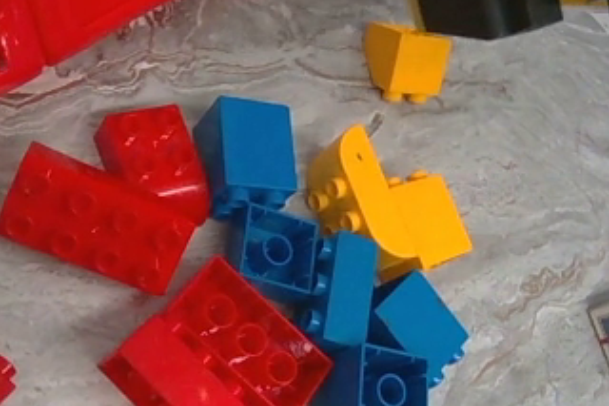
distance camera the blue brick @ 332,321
approx. 29.4 cm
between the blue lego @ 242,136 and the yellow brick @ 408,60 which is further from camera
the yellow brick
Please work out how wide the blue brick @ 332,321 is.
approx. 2.3 cm
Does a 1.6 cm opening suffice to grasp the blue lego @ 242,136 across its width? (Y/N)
N
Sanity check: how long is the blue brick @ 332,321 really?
approx. 5.0 cm
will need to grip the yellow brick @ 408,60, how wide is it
approx. 3.9 cm
